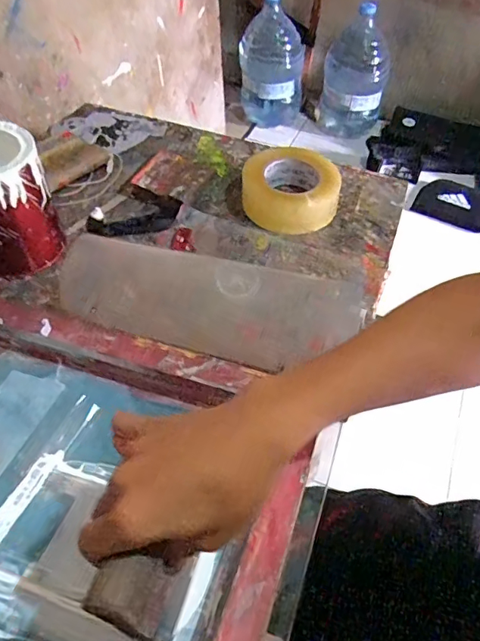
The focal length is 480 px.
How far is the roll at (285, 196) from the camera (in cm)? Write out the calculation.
Edges: (241, 191), (340, 191)
Physical size ≈ 13.9 cm
Size in pixels = 340 - 241 = 99 px
Distance = focal length × physical size / size in pixels = 480 × 13.9 / 99 = 67.4 cm
